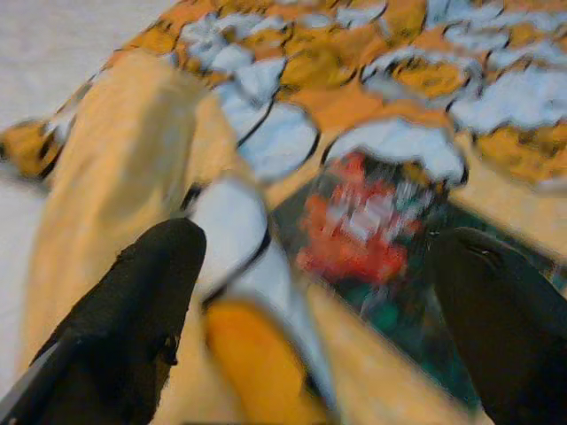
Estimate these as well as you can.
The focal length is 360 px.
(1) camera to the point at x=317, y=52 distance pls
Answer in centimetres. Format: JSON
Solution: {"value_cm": 53.0}
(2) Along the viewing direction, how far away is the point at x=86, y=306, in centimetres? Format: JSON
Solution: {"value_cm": 6.3}
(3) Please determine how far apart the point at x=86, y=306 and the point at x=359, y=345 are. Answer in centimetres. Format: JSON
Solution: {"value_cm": 20.6}
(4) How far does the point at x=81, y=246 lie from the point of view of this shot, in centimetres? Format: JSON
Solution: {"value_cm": 19.6}
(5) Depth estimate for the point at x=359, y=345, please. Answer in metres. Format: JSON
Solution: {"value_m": 0.238}
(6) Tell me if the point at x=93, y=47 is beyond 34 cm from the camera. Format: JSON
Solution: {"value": true}
